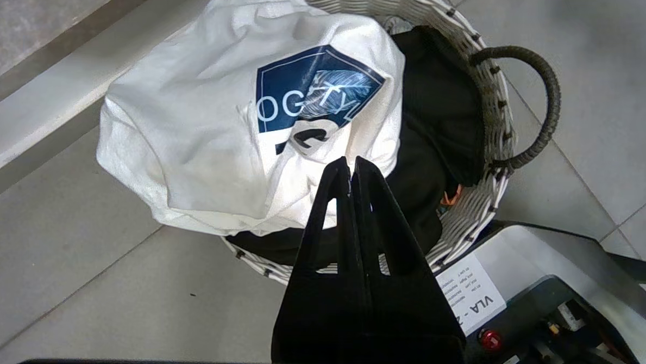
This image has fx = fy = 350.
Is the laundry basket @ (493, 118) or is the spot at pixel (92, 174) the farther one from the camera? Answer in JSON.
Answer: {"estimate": "spot at pixel (92, 174)"}
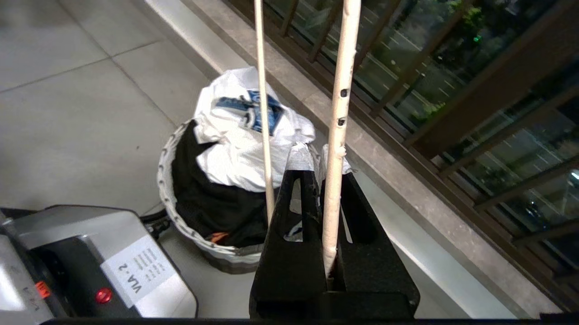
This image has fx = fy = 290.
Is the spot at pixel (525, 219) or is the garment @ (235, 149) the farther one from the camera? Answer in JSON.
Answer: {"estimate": "spot at pixel (525, 219)"}
